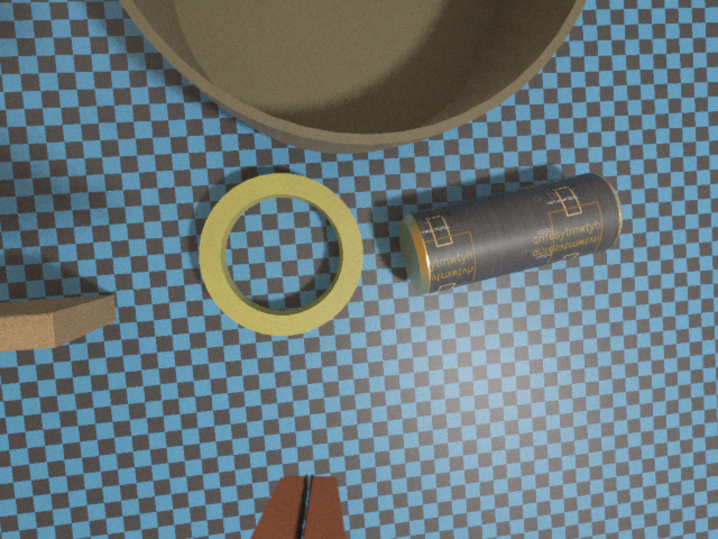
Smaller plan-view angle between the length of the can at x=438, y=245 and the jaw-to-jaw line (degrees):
13
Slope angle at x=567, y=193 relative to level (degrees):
40
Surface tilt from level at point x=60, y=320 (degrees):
90
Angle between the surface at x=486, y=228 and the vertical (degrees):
74
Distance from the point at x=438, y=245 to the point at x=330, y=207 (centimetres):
7
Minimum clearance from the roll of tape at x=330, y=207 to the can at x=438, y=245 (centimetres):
3
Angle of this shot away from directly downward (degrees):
8
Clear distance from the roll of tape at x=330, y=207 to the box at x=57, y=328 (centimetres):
6
